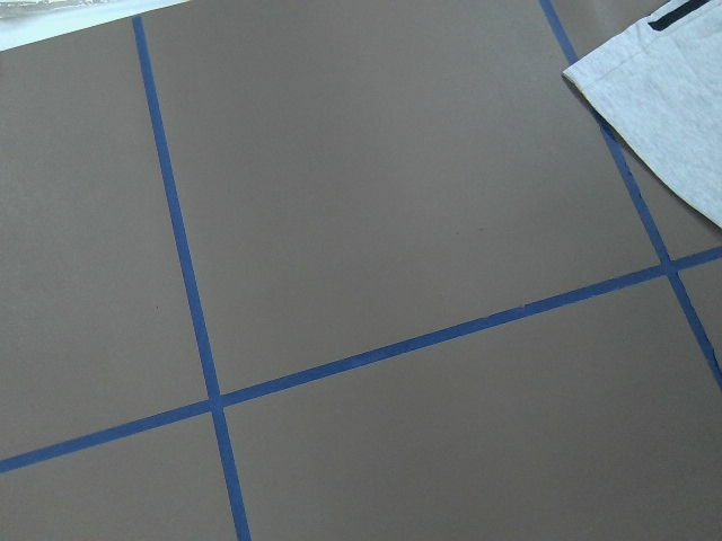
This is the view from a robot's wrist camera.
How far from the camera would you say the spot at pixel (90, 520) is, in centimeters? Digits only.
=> 41.5
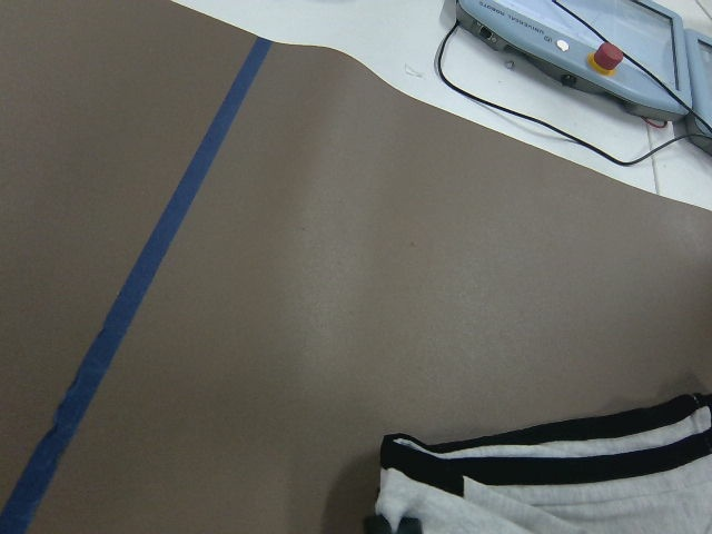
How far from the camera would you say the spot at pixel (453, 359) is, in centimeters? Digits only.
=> 25.6
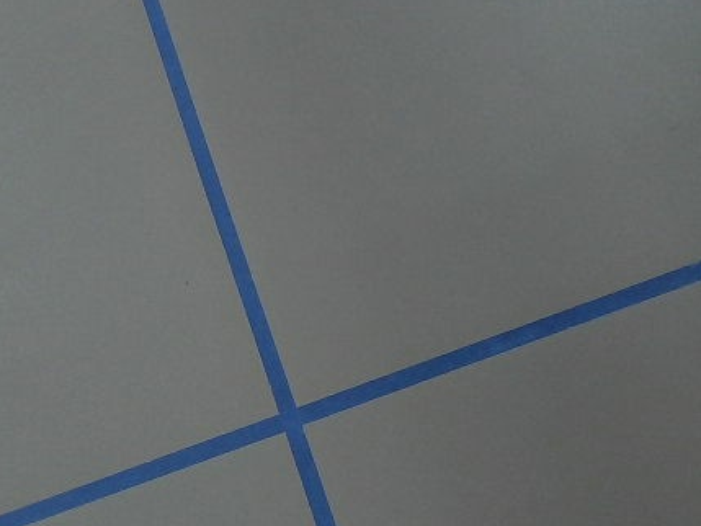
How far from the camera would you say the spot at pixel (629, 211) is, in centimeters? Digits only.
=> 43.0
